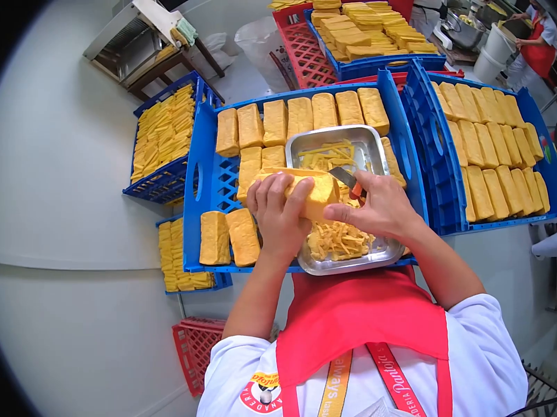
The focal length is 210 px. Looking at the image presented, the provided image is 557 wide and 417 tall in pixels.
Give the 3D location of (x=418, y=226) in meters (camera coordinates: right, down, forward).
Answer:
(0.190, 0.024, 0.246)

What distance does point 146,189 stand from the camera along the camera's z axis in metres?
1.270

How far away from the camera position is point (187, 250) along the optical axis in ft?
1.579

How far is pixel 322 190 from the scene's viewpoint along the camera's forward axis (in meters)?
0.288

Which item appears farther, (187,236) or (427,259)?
(187,236)

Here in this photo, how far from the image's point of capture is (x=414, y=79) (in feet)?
1.424

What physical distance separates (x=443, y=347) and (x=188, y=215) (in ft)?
1.822

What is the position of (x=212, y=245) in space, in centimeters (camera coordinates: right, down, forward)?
(-16.9, 9.2, 51.8)

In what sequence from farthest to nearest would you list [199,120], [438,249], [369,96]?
[199,120]
[369,96]
[438,249]

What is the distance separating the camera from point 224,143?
56.0cm

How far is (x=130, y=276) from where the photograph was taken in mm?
1224

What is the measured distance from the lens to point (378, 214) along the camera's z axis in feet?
0.840

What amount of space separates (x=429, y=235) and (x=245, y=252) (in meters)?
0.385

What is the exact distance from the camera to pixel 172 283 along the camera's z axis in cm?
132.3

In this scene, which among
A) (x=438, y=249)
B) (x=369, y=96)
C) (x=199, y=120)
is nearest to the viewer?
(x=438, y=249)

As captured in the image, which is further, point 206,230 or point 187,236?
point 206,230

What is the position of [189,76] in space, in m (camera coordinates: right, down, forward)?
(-0.678, -0.964, 1.251)

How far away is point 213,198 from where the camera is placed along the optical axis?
612 millimetres

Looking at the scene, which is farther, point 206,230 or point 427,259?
point 206,230

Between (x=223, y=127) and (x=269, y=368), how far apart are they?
0.583 meters

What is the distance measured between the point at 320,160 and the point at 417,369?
0.432m

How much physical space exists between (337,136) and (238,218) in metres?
0.319

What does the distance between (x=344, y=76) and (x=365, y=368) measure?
32.74 inches
